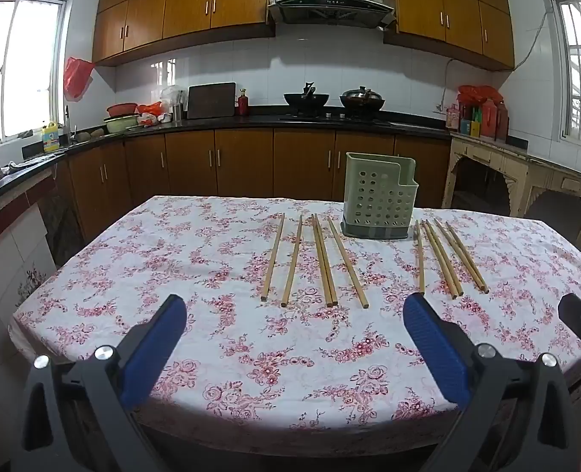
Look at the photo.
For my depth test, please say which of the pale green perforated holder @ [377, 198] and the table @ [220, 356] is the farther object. The pale green perforated holder sits farther back.
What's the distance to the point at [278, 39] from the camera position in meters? 1.70 m.
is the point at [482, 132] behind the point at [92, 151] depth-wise yes
